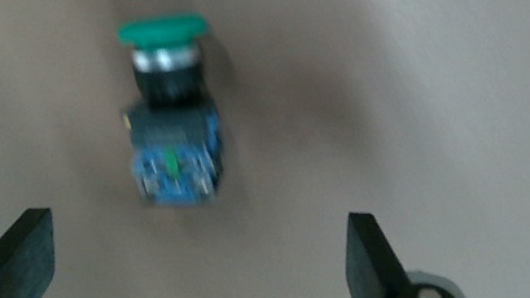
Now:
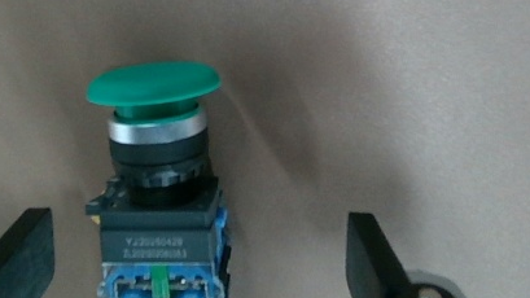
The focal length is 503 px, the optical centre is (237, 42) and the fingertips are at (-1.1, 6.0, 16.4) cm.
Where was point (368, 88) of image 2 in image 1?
[350, 29]
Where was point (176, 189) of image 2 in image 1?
[180, 101]
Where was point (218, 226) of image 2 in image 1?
[211, 127]
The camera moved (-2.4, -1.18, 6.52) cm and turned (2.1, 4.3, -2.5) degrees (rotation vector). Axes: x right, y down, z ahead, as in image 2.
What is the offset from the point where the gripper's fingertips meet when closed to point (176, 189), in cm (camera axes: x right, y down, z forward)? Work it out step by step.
Match in image 1: (180, 101)
Lens distortion: small
Without the rotation = (180, 101) rotated by (-2.1, -4.3, 2.5) degrees = (138, 117)
Disparity in y = 117 - 189 = -72 px
Pixels from centre = 117 - 42 = 75 px
Depth = (focal length * move down - pixels from centre * move ahead) / disparity = (503 * (-1.18) - 75 * 6.52) / (-72) = (-593.54 - 489) / (-72) = -1082.54 / (-72) = 15.0 cm
Right of the camera = (x - centre x) * depth / focal length = (176 - 237) * 15.0 / 503 = -1.8 cm
Down from the camera = (y - centre y) * depth / focal length = (189 - 42) * 15.0 / 503 = 4.4 cm
From the fingertips = (right, down, depth) - fingertips = (-1.8, 4.4, 15.0) - (-1.1, 6.0, 16.4) = (-0.7, -1.6, -1.4) cm
Between the fingers? maybe
